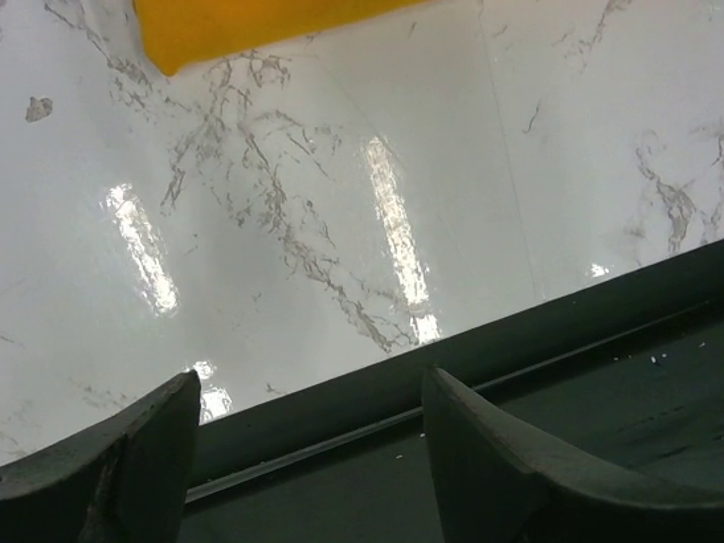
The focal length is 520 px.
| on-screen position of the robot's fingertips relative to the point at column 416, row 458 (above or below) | above |
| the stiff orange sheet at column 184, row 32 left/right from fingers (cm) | left: 4.0 |
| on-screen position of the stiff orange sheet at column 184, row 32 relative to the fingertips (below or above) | above |
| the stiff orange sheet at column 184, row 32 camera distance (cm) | 16.6 |
